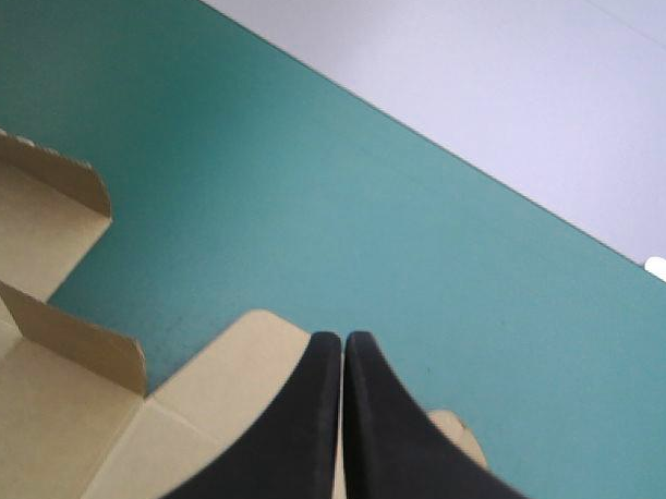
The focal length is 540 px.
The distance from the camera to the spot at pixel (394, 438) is 78 mm.
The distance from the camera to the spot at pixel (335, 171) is 497 mm.
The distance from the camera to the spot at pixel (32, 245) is 401 mm.
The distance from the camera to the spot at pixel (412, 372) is 447 mm.
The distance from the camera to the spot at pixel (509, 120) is 585 mm.
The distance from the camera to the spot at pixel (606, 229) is 566 mm.
